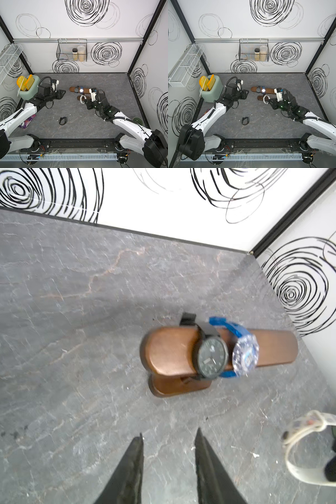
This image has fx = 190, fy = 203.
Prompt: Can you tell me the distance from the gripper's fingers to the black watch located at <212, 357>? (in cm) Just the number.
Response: 11

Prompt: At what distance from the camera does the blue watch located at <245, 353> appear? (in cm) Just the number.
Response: 20

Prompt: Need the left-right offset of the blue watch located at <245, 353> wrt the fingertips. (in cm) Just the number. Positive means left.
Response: -8

